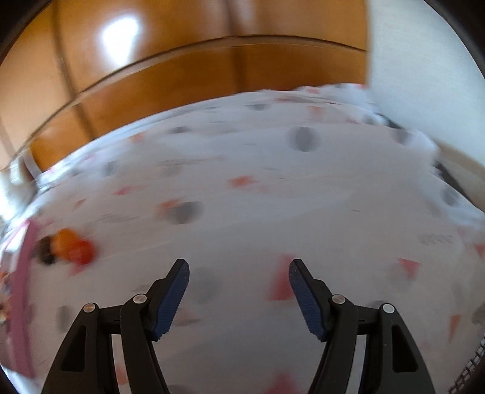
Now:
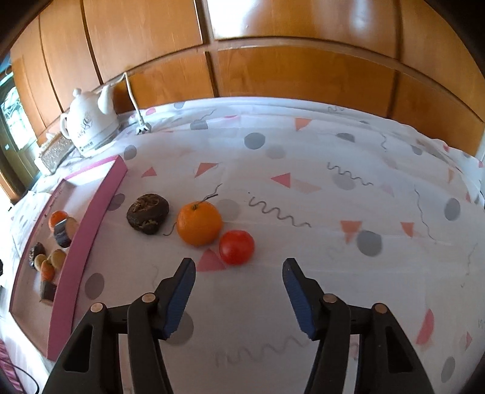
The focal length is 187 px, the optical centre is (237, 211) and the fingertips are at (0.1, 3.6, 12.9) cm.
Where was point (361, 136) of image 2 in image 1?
[192, 123]
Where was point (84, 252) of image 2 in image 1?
[20, 293]
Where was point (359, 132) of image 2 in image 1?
[189, 121]
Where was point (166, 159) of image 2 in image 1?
[57, 207]
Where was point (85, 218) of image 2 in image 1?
[17, 270]
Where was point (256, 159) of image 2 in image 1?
[109, 183]
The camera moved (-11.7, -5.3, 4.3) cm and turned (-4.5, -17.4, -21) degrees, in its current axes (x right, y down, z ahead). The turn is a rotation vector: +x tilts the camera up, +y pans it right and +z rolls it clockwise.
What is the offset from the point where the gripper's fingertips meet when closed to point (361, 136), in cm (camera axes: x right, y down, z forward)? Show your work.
Match in image 1: (192, 123)
Lens distortion: too large to triangulate
Estimated depth ≈ 21.7 cm
Right of the camera ≈ 18.4 cm
Down from the camera ≈ -11.2 cm
From the fingertips = (right, down, depth) - fingertips = (18.4, -11.2, 21.7) - (0.1, 3.6, 12.9) = (18.3, -14.8, 8.8) cm
Between the fingers? no
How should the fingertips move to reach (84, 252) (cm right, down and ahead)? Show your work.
Match in image 1: (20, 293)
Lens distortion: too large to triangulate
Estimated depth ≈ 15.6 cm
Right of the camera ≈ -17.6 cm
Down from the camera ≈ 4.7 cm
From the fingertips = (right, down, depth) - fingertips = (-17.6, 4.7, 15.6) - (0.1, 3.6, 12.9) = (-17.7, 1.1, 2.7) cm
Between the fingers? no
